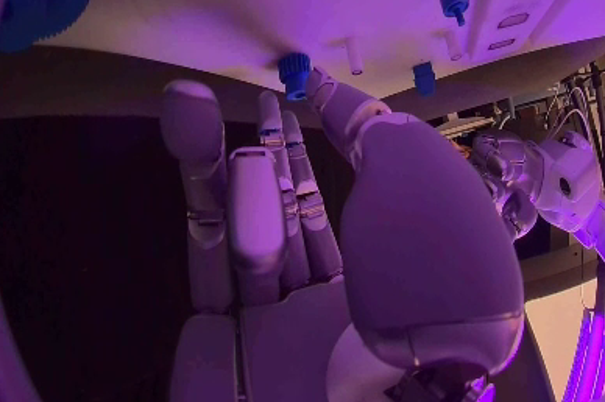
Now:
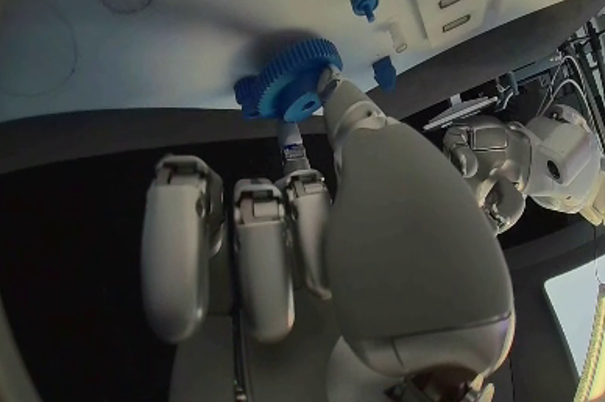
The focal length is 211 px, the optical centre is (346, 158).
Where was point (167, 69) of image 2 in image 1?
[212, 22]
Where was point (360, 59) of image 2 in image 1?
[403, 61]
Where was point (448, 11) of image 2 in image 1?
[501, 32]
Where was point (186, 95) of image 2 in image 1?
[220, 63]
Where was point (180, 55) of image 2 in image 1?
[235, 7]
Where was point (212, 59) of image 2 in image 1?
[269, 24]
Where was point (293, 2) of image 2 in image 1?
out of view
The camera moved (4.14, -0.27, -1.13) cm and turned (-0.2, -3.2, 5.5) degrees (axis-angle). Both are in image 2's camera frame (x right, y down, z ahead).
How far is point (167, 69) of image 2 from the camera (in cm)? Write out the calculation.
Same point in image 1: (212, 22)
Lens distortion: too large to triangulate
Depth ~ 9.0 cm
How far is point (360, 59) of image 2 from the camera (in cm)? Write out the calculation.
Same point in image 1: (403, 61)
Lens distortion: too large to triangulate
Depth ~ 18.0 cm
